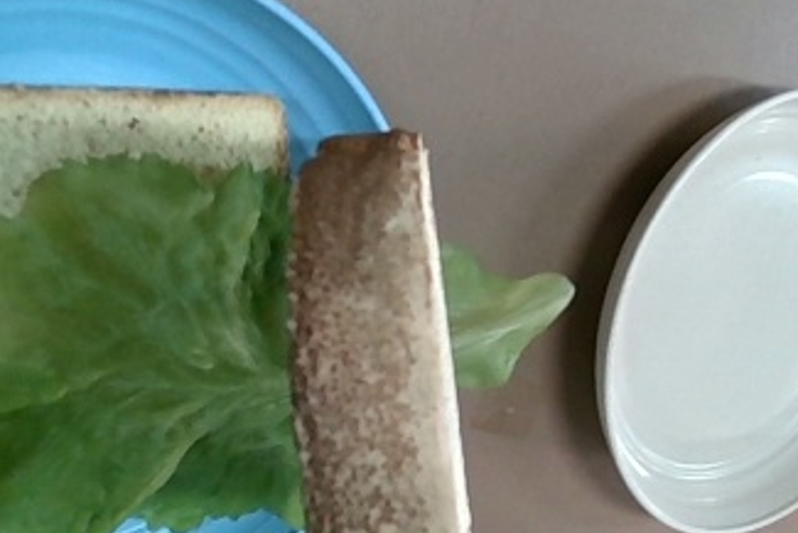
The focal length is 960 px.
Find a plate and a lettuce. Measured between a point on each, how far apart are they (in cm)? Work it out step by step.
Plate: at (772, 278), depth: about 42.8 cm
Lettuce: at (111, 379), depth: about 23.1 cm
Gap across the image: about 22.5 cm
Depth gap = 42.8 - 23.1 = 19.7 cm
Straight-line distance = sqrt(gap across the image^2 + depth gap^2) = sqrt(22.5^2 + 19.7^2) = 29.9 cm
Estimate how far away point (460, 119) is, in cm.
32.4
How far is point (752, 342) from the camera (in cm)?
43.2
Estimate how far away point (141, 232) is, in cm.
22.9
